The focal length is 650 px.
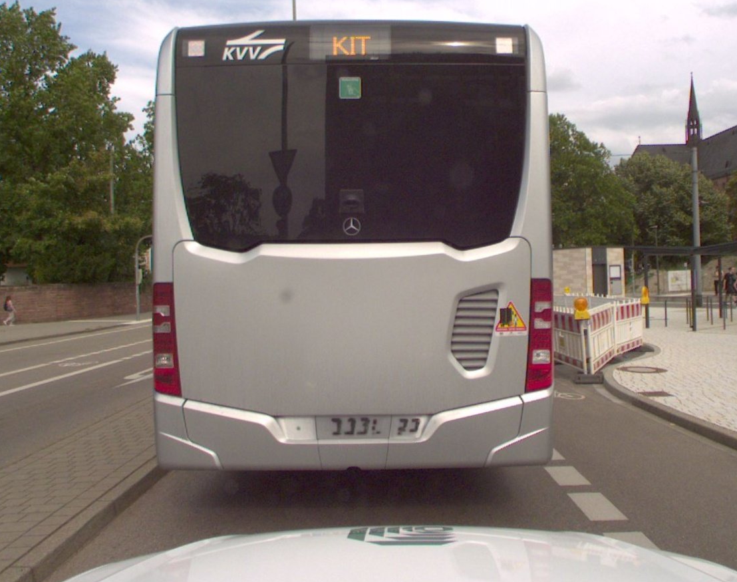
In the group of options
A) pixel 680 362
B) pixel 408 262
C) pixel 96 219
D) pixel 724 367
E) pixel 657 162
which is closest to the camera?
pixel 408 262

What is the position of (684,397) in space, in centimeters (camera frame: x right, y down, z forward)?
(388, 128, 780)

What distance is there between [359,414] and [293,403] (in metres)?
0.42

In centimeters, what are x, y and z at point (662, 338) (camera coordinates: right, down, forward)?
(724, 116, 1559)

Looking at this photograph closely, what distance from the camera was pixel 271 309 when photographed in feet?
13.1

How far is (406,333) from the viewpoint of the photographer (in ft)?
12.9

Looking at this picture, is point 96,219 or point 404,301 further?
point 96,219

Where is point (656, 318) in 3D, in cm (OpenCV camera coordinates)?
(1073, 100, 2355)

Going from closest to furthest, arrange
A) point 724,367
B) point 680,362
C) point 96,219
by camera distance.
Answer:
point 724,367 < point 680,362 < point 96,219

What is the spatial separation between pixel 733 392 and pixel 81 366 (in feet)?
43.7

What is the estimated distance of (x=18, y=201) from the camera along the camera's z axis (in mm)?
46434

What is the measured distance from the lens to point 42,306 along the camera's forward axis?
39700mm

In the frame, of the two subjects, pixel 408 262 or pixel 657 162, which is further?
pixel 657 162

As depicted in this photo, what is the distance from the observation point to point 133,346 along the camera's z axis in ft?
66.9

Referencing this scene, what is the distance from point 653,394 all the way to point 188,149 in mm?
6578

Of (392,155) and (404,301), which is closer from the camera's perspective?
(392,155)

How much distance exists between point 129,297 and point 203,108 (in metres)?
47.4

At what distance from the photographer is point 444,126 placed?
381 cm

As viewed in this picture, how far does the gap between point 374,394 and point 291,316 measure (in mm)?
691

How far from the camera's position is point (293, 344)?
396 centimetres

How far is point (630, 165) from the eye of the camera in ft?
255

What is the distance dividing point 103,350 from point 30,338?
903cm

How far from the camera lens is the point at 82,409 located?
8.79m
